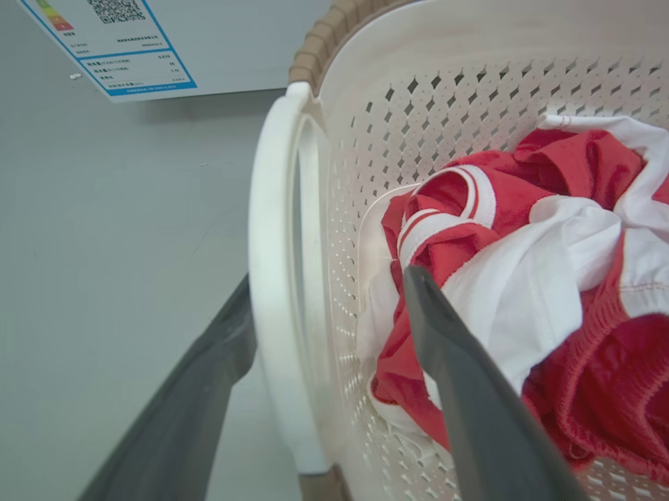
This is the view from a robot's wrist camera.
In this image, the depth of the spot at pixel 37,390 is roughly 23.0 cm.
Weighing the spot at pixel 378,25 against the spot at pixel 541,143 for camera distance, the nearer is the spot at pixel 378,25.
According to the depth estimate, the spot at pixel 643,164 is 18.0 cm from the camera.
